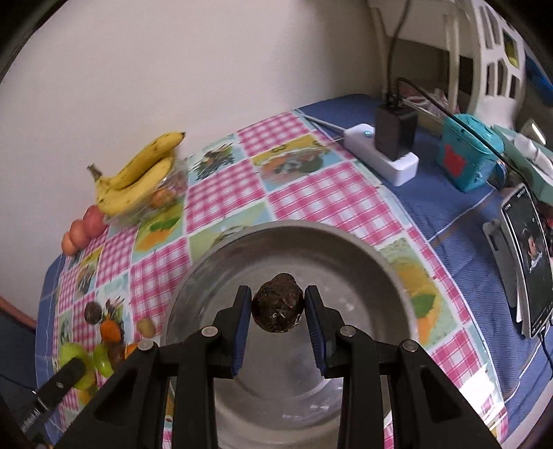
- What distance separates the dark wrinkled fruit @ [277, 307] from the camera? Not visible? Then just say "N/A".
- 10.5cm.
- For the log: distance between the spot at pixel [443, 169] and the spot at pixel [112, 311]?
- 55.1cm.
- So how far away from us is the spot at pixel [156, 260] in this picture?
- 27.1cm.
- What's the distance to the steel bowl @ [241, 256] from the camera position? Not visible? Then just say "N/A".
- 22.3cm.
